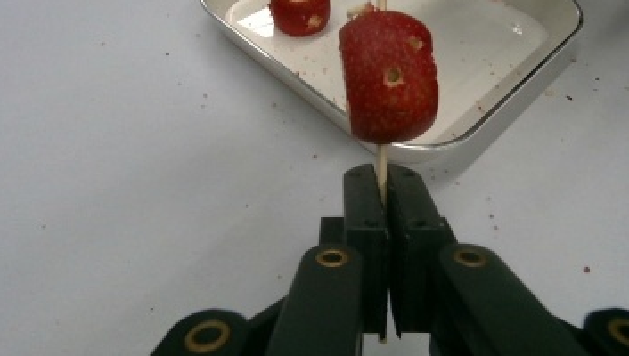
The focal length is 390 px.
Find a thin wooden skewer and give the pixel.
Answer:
[382,162]

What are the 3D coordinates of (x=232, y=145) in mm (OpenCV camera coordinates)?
(-33, -13, 158)

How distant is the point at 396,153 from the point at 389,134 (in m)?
0.059

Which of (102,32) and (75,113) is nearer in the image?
(75,113)

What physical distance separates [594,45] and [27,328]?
27.6 cm

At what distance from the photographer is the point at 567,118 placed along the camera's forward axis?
0.168 m

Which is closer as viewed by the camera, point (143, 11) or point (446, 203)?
point (446, 203)

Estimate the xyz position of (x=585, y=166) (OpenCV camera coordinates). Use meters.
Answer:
(0.114, -0.005, 0.154)

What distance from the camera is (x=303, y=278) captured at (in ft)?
0.214

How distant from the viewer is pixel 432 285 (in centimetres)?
7.2

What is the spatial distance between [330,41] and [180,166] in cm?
9.4

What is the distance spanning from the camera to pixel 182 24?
199mm

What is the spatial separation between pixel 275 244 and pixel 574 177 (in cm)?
12.3

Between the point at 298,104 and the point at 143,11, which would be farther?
the point at 143,11

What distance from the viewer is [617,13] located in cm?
21.5

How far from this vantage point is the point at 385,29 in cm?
7.9

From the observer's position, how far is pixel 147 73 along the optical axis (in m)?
0.179

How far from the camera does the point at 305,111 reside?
16.8 centimetres
